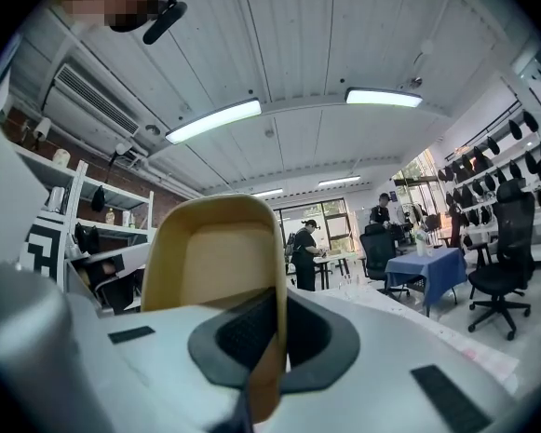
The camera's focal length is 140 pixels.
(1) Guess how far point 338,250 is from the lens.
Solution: 95.6 in
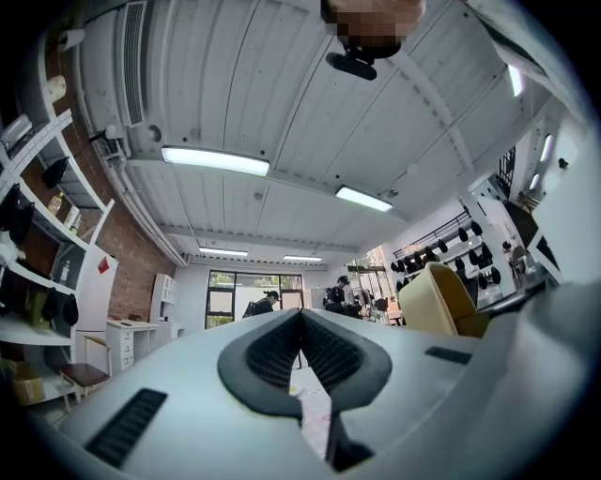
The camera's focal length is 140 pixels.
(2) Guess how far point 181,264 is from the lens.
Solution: 149.4 in
